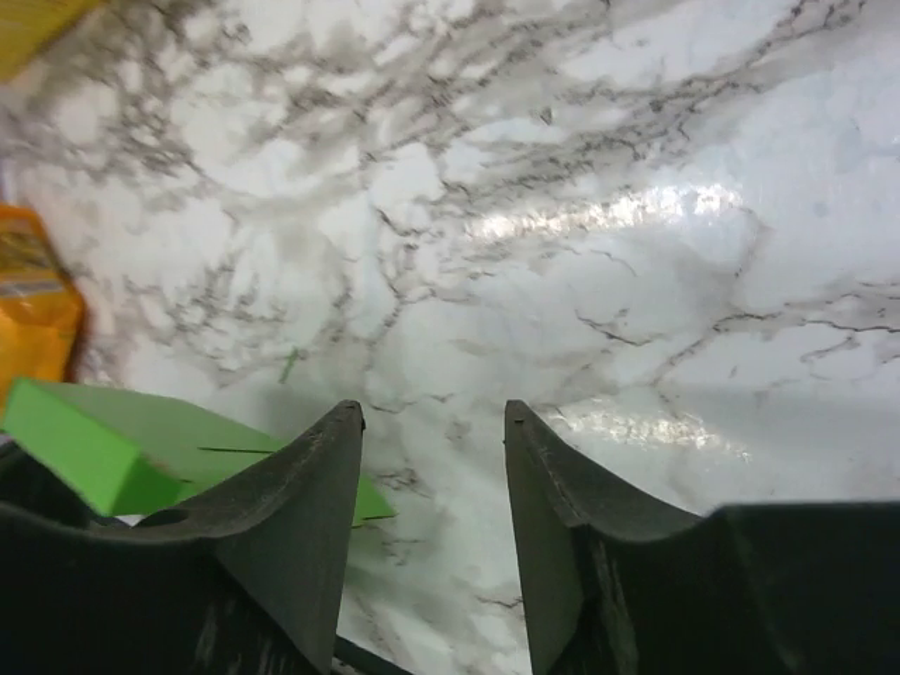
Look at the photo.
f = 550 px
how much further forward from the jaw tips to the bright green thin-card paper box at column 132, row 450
0.8 centimetres.
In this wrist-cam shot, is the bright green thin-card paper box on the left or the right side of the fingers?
Left.
